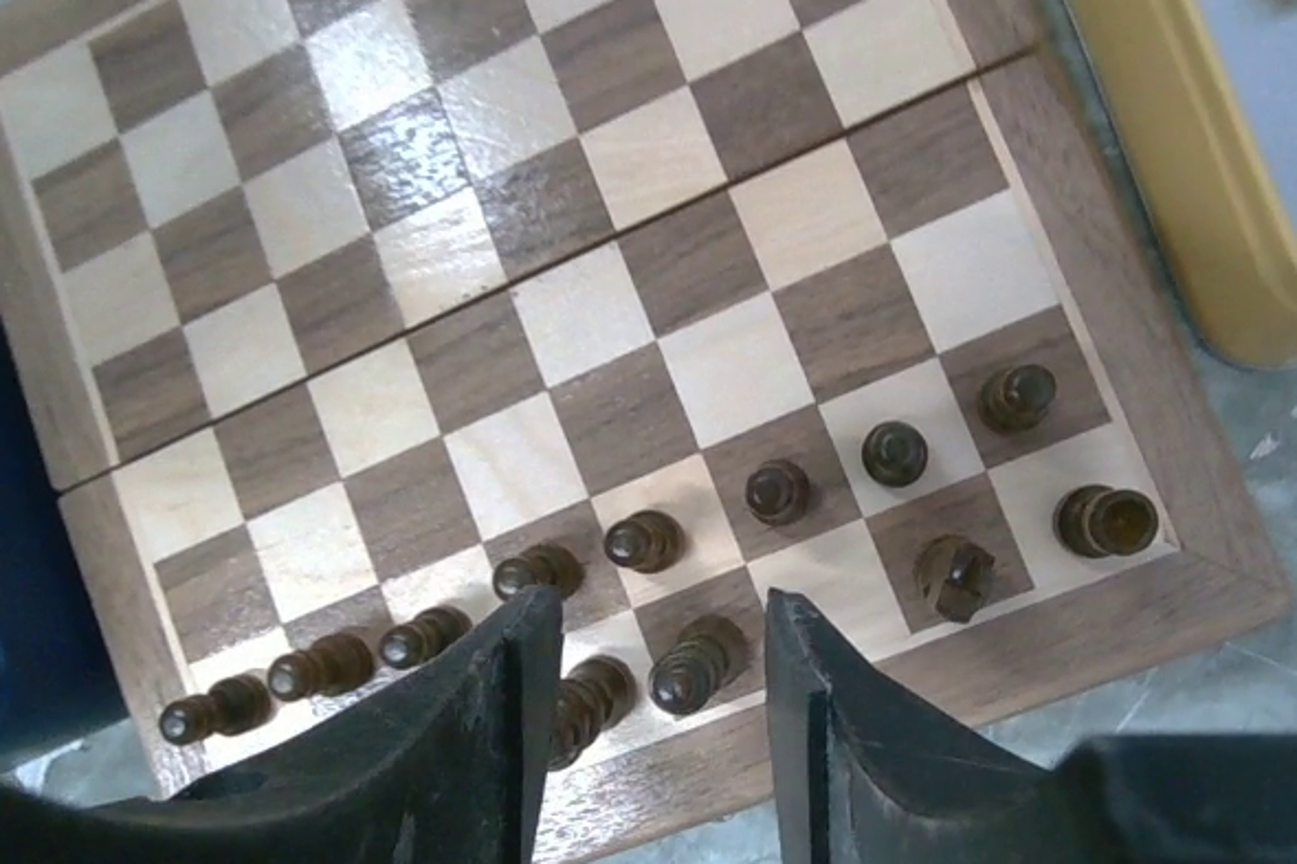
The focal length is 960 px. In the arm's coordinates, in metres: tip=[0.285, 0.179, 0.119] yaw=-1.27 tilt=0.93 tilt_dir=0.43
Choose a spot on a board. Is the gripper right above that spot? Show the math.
Board: pixel (282, 154)
Where the gripper would land: (739, 586)
Offset right in the picture ~ -0.124 m
Offset up in the picture ~ 0.116 m
Picture right, in the arm's axes = (cos(yaw), sin(yaw)) = (cos(-1.27), sin(-1.27)) = (0.296, -0.955)
Picture up, in the arm's axes = (-sin(yaw), cos(yaw)) = (0.955, 0.296)
Move = offset right * picture right + offset up * picture up = -0.124 * (0.296, -0.955) + 0.116 * (0.955, 0.296) = (0.074, 0.153) m
New position = tip + move = (0.285, 0.179) + (0.074, 0.153) = (0.359, 0.332) m
Length of the move = sqrt(0.074**2 + 0.153**2) = 0.170 m
Lined up (within 0.02 m)? 0.170 >= 0.02, so no
